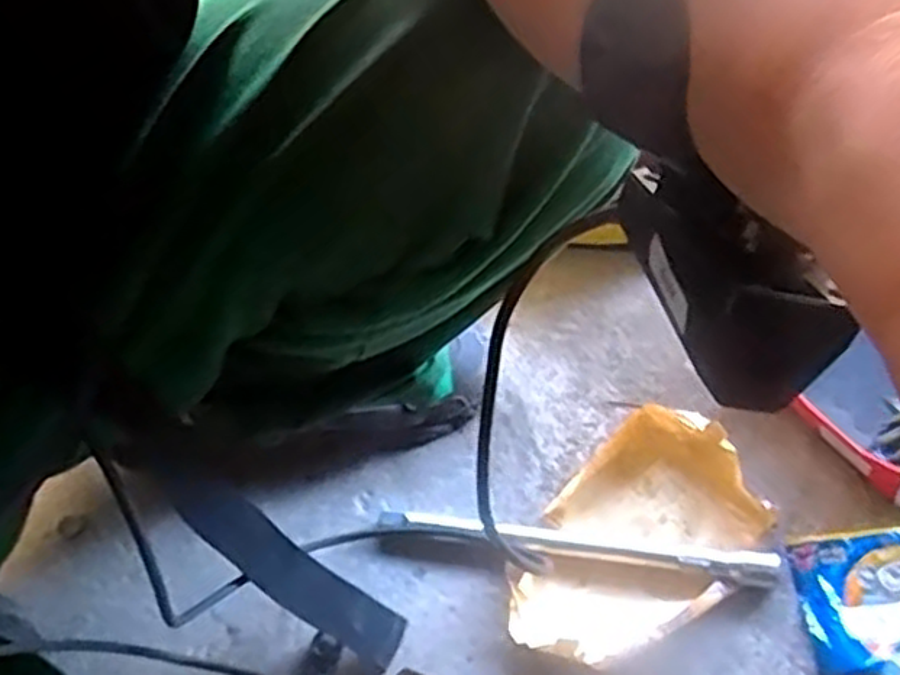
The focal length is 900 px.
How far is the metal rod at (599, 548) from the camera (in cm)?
57.0
